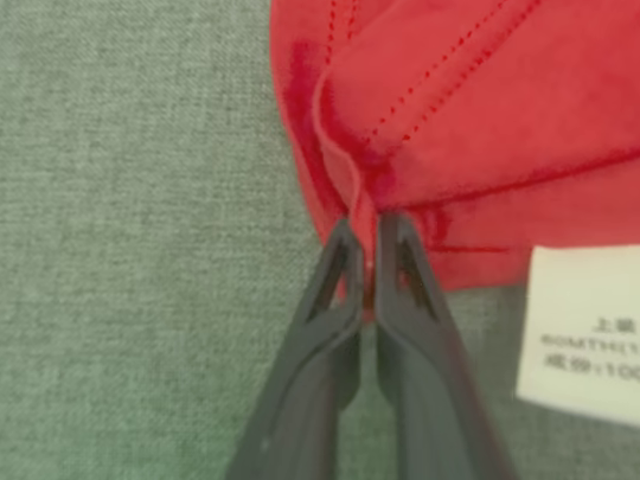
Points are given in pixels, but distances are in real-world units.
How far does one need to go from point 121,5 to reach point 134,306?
0.07 metres

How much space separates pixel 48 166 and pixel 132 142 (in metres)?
0.02

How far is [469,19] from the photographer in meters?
0.11

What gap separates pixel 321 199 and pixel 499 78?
42 mm

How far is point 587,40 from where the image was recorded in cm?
11.0

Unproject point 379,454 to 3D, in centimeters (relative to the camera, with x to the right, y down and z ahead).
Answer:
(1.0, 3.6, 9.6)

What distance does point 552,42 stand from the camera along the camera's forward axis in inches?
4.35

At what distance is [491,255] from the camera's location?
0.340 feet

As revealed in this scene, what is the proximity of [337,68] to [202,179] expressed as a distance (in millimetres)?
34

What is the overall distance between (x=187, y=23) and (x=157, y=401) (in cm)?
7.8

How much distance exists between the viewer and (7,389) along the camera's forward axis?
0.344 ft

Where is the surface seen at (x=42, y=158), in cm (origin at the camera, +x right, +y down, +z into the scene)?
(-5.5, -1.6, 11.7)

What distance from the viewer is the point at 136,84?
0.12m

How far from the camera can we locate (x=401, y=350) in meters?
0.08

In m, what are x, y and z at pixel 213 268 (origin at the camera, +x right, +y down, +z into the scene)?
(-0.019, 0.005, 0.107)

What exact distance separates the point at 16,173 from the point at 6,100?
1.8 centimetres

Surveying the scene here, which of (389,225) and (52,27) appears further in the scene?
(52,27)

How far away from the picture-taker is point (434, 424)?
0.07 m

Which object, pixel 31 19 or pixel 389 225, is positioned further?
pixel 31 19

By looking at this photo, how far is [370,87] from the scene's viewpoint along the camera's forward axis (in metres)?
0.11
